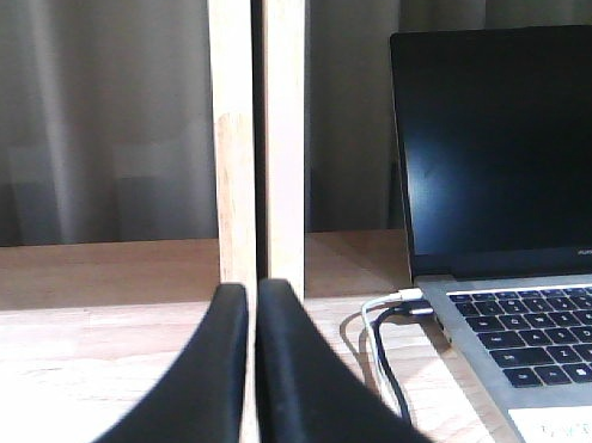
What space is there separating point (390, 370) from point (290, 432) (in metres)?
0.357

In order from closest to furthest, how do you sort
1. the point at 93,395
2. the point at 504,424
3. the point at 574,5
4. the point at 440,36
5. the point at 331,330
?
the point at 504,424, the point at 93,395, the point at 331,330, the point at 440,36, the point at 574,5

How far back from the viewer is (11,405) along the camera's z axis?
1.245 feet

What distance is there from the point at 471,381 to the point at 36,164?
18.77 inches

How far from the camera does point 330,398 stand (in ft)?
0.258

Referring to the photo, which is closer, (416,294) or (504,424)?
(504,424)

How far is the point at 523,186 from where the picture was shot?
20.64 inches

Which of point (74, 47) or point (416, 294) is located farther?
point (74, 47)

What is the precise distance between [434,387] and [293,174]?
0.670 ft

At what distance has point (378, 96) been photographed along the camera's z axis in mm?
634

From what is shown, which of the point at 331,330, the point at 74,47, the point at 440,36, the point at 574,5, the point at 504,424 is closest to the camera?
the point at 504,424

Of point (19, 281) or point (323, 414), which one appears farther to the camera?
point (19, 281)

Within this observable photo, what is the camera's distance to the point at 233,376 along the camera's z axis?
8.4 centimetres

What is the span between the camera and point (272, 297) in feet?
0.355

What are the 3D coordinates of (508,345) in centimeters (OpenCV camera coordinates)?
(14.3, 8.3, 42.2)

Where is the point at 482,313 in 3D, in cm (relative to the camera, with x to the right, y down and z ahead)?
(13.7, 6.7, 45.8)

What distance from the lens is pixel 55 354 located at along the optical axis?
42.9 cm

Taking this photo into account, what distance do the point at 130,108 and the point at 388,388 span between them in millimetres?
396

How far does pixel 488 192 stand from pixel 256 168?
0.307 meters

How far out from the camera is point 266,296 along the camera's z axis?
4.29 inches

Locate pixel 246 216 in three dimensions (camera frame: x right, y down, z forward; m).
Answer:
(-0.023, -0.002, 0.276)

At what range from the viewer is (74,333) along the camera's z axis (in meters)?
0.452

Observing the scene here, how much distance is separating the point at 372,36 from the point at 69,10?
1.022 ft
